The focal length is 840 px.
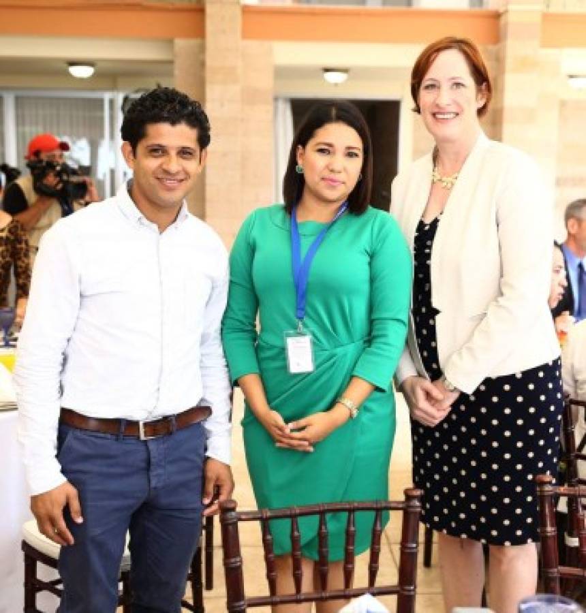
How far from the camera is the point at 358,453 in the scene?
216 cm

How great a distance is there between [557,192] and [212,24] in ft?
15.8

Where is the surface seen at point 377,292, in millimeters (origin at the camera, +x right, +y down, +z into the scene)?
(211, -35, 2100)

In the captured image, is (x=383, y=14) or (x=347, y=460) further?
(x=383, y=14)

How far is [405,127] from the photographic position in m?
10.6

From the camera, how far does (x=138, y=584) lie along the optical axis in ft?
6.66

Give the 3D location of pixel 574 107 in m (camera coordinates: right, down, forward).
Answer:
(3.66, -2.58, 10.95)

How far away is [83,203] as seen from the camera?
18.3ft

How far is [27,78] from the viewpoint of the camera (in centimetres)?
1106

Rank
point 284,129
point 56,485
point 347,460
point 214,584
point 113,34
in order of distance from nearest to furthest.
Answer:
1. point 56,485
2. point 347,460
3. point 214,584
4. point 113,34
5. point 284,129

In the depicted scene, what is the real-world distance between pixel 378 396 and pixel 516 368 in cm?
37

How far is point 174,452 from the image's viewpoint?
1.89m

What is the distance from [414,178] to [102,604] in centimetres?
137

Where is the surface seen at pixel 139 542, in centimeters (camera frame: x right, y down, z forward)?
(-36, 56, 200)

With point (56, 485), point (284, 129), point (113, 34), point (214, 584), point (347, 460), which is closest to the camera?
point (56, 485)

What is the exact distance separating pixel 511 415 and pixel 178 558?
36.7 inches

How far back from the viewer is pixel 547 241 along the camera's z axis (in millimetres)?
2160

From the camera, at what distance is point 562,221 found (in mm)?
10352

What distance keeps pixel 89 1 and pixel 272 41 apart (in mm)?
1867

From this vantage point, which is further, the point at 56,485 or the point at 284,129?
the point at 284,129

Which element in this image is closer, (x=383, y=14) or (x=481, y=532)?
(x=481, y=532)

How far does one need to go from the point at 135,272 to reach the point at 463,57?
3.41ft

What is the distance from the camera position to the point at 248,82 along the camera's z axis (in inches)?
341
